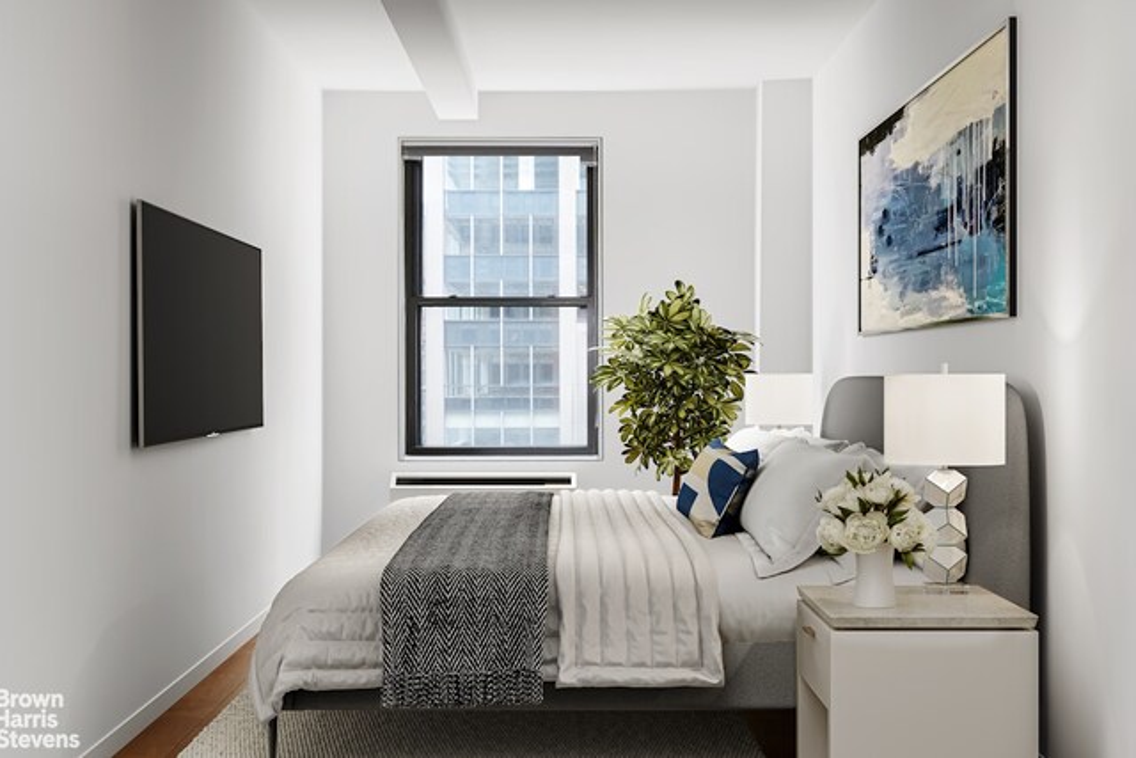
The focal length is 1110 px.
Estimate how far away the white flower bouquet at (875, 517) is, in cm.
290.4
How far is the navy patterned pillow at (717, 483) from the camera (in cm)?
393.4
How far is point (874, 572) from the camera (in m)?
2.922
